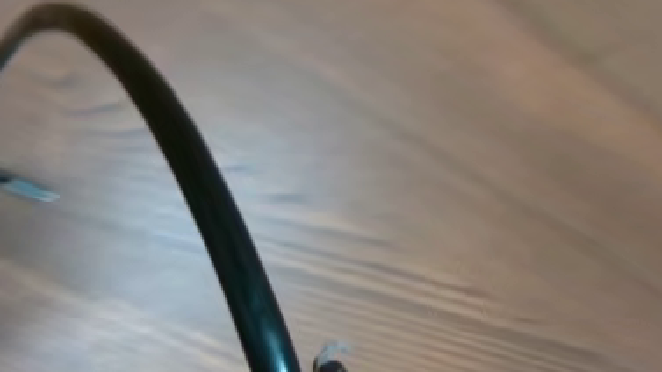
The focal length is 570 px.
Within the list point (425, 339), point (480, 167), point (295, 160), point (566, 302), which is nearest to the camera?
point (295, 160)

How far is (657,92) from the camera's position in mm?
573

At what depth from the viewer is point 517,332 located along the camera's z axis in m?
0.51

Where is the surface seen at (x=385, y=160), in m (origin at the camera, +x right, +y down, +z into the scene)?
(0.043, -0.020, 0.461)

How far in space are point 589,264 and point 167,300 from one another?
0.40m

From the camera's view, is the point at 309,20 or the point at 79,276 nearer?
the point at 79,276

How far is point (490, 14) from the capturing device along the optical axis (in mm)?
519

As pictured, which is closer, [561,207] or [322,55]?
[322,55]

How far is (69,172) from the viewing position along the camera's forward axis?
1.169ft

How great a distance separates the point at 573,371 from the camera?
21.28 inches

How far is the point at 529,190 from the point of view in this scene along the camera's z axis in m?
0.53

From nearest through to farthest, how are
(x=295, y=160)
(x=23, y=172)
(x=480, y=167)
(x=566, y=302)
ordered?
(x=23, y=172) → (x=295, y=160) → (x=480, y=167) → (x=566, y=302)

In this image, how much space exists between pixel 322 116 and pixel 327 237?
0.303 ft

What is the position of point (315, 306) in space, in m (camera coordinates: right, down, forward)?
(-0.012, 0.090, 0.427)

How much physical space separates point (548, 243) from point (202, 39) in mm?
358

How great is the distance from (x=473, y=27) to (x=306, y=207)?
9.00 inches

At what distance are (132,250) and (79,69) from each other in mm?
122

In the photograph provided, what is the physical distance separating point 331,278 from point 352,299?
0.03 meters

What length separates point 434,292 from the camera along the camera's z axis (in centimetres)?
47.5

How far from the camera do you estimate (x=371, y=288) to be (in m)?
0.45

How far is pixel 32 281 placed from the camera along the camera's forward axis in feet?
1.13

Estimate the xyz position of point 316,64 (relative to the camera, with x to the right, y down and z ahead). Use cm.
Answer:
(-1.1, -9.4, 43.8)

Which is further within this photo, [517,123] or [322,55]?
[517,123]
